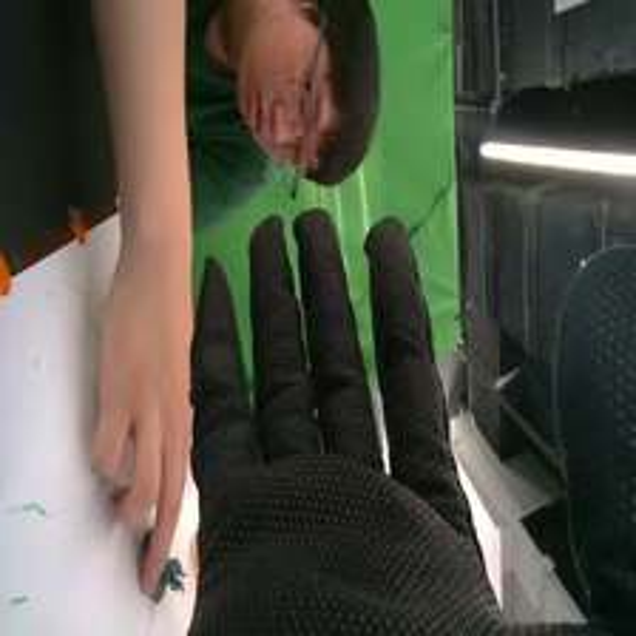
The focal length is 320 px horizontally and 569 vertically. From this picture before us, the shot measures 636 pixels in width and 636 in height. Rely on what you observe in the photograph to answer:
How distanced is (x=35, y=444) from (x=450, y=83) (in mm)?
1816

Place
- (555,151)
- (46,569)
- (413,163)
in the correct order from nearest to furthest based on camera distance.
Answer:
(46,569) → (413,163) → (555,151)

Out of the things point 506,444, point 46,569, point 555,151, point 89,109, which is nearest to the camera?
point 46,569

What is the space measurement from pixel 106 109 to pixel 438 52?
162.5 cm

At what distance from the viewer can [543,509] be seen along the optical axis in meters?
3.161

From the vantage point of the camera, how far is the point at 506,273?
3.311 m

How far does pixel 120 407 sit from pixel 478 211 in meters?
3.953

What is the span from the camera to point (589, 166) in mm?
2043

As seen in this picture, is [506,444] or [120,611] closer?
[120,611]

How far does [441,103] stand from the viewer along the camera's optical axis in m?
1.639

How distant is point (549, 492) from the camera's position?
3262 millimetres

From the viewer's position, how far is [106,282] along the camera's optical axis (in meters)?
0.288

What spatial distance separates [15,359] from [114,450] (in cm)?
7.0

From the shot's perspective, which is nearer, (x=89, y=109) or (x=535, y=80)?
(x=89, y=109)

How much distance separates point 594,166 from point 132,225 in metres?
2.622

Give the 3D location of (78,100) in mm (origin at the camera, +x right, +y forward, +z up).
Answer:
(-219, 286, 109)

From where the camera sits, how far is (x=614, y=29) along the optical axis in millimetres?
2002

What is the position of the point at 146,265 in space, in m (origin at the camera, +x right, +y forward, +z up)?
(-0.139, 0.253, 0.022)

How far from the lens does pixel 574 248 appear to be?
2.527 metres

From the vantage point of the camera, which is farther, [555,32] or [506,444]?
[506,444]

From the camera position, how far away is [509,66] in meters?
2.865

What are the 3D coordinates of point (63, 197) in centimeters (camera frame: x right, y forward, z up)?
(-20.0, 24.7, 5.2)

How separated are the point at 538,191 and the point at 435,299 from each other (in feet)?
5.787
